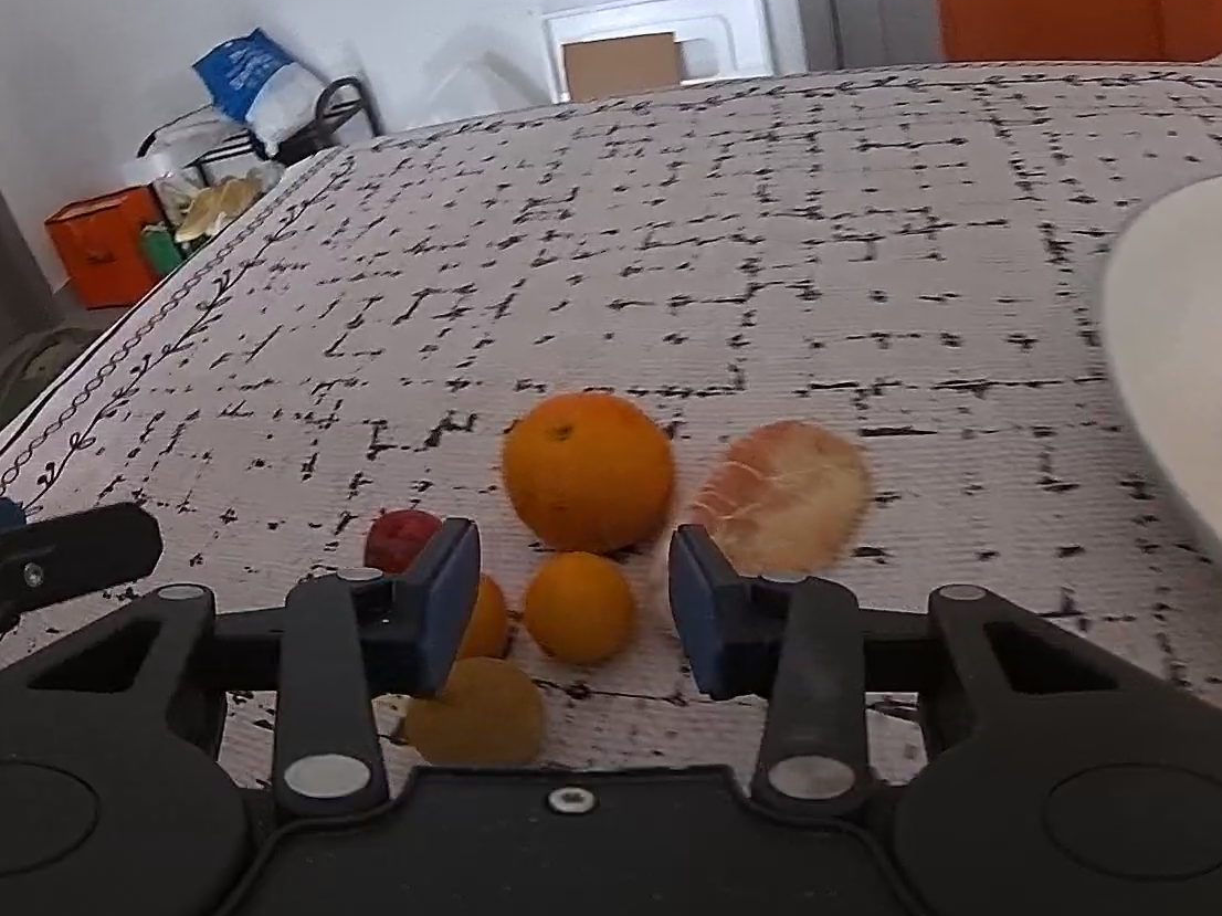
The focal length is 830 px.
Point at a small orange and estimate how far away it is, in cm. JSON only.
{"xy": [576, 602], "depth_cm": 16.9}
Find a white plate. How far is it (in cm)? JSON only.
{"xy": [1220, 273], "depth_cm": 18.9}
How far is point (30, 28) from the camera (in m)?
1.96
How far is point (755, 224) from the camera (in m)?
0.31
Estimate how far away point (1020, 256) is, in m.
0.25
